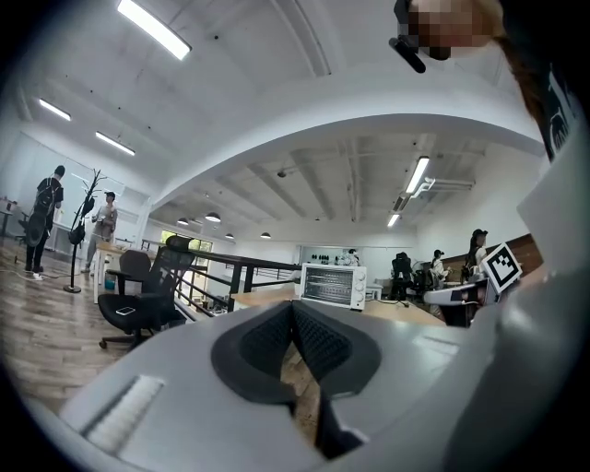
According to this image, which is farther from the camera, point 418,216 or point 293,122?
point 418,216

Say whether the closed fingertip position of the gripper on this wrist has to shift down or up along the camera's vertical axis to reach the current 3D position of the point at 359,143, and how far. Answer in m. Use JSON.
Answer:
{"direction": "up", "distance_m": 2.043}

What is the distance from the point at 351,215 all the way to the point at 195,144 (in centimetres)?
614.5

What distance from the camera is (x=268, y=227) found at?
24.960 ft

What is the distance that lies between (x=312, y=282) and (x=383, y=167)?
3.718 meters

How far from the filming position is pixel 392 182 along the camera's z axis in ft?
11.382

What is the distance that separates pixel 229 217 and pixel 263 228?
1978mm

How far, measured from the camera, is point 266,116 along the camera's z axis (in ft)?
5.082

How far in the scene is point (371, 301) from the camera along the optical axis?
3.265 feet

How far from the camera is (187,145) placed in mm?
2889

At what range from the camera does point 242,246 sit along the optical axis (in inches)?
294.11

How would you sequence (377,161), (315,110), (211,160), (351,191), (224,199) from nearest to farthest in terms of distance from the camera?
(315,110) < (211,160) < (377,161) < (351,191) < (224,199)

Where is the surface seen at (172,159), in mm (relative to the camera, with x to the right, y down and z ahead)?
(-3639, -2309, 3168)

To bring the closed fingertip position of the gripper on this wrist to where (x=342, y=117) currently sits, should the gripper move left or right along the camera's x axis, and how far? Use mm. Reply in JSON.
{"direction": "right", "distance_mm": 427}

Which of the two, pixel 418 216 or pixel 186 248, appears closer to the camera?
pixel 186 248

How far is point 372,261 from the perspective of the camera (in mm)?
5692

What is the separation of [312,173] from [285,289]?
3.662 metres

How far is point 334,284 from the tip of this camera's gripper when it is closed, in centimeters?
84.5

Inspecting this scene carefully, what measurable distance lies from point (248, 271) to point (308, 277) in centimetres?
56.5

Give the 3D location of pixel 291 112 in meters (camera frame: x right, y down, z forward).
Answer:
(-0.002, -1.439, 1.324)

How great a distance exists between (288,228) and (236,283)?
20.530 ft

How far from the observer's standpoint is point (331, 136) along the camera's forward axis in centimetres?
112.7

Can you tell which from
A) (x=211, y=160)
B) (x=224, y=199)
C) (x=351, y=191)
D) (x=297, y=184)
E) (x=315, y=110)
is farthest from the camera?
(x=224, y=199)

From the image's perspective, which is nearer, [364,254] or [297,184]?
[297,184]

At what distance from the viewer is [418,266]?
188.35 inches

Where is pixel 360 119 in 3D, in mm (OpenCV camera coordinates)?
(573, -958, 892)

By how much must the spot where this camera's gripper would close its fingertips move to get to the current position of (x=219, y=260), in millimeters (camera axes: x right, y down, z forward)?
(-685, 193, 1103)
